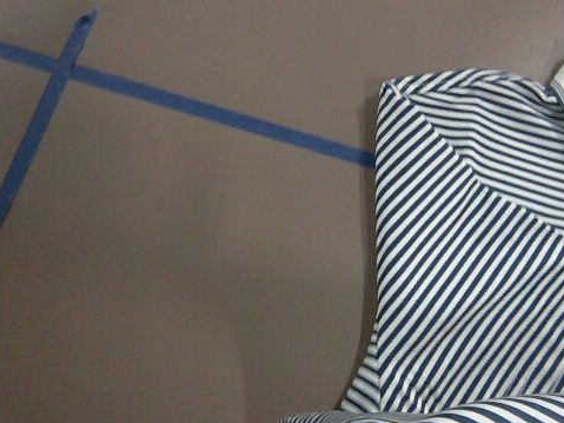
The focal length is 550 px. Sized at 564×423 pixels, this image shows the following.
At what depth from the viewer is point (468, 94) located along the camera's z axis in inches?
13.29

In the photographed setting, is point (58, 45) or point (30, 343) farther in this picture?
point (58, 45)

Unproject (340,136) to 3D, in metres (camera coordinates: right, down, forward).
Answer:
(0.036, -0.046, 0.333)

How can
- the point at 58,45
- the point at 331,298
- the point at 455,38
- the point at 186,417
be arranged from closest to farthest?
the point at 186,417 < the point at 331,298 < the point at 58,45 < the point at 455,38

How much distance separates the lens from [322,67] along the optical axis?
34.4 cm

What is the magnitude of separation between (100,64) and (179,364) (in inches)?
7.14

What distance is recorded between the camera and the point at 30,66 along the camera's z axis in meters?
0.329

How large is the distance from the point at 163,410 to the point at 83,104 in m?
0.178

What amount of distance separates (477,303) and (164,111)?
0.213m

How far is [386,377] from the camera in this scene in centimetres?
29.3

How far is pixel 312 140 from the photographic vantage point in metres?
0.330

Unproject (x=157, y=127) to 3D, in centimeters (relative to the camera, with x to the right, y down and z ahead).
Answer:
(-7.3, -4.9, 32.5)

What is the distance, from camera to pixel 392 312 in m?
0.303

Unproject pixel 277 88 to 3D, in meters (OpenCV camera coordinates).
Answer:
(-0.003, -0.075, 0.338)

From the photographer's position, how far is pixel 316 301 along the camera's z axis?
0.305 meters

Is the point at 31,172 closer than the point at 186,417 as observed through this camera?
No

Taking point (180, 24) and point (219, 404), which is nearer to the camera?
point (219, 404)

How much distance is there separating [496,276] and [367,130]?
0.378 feet

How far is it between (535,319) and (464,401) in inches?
2.46

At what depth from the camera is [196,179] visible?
1.044 ft

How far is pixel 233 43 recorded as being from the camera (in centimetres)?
34.4

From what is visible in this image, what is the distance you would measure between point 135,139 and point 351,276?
147mm

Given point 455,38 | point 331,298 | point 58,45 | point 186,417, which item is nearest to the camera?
point 186,417
